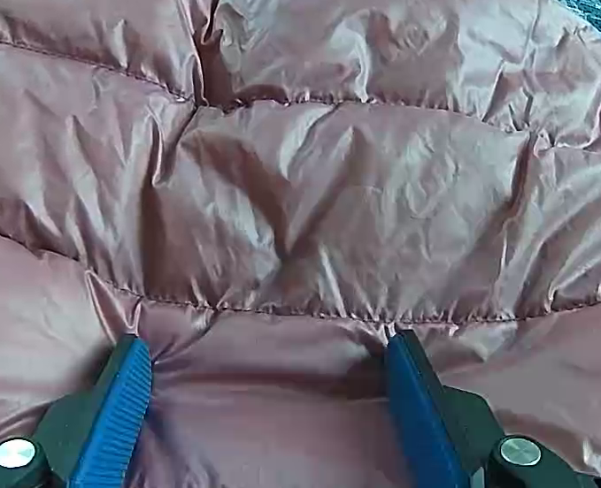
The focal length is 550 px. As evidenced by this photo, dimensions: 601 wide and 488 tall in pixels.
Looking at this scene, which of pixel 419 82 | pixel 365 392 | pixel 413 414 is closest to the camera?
pixel 413 414

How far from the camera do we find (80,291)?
0.118m

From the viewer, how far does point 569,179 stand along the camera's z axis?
0.141 metres

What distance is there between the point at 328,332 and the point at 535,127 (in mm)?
88

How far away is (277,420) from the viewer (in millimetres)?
111

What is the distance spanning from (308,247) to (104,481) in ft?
0.243

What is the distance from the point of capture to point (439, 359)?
4.80 inches

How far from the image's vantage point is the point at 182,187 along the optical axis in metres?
0.133

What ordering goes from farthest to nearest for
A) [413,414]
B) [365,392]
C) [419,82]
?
[419,82]
[365,392]
[413,414]

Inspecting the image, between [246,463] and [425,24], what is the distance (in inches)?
5.18

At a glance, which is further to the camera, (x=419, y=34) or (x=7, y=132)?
(x=419, y=34)

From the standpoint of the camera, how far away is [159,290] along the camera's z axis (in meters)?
0.128

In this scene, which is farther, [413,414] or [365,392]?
[365,392]

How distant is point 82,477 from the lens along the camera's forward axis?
71 millimetres

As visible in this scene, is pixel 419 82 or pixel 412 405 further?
pixel 419 82

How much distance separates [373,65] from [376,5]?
0.023 m

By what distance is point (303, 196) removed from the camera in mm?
134

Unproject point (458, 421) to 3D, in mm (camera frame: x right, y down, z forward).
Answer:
(27, 30, 86)

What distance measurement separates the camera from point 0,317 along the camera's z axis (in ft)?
0.343

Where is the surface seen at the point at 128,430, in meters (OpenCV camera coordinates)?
(-0.032, 0.035, 0.095)

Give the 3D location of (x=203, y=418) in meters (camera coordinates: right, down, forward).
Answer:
(-0.020, 0.037, 0.110)

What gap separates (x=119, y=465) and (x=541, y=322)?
0.101 m

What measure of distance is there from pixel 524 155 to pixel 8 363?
14.1cm
